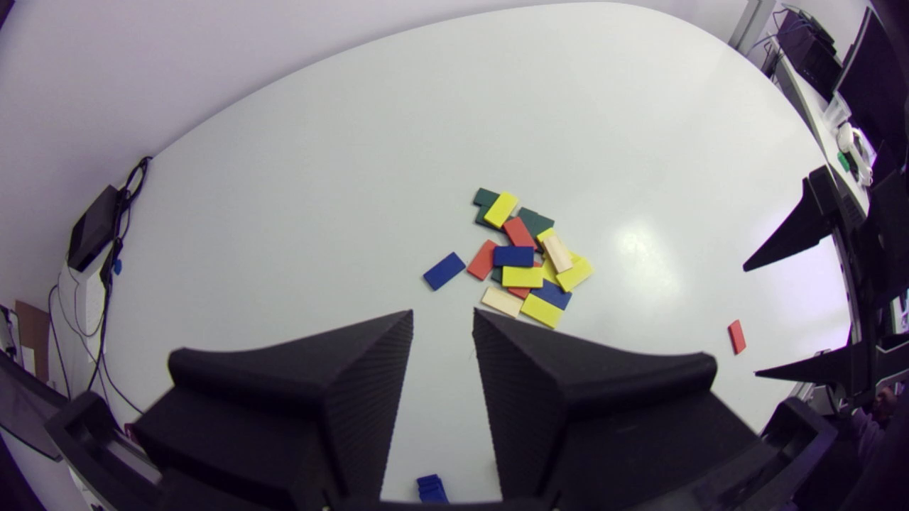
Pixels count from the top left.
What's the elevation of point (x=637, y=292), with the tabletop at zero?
roughly 0.0 in
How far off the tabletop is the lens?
roughly 13.1 in
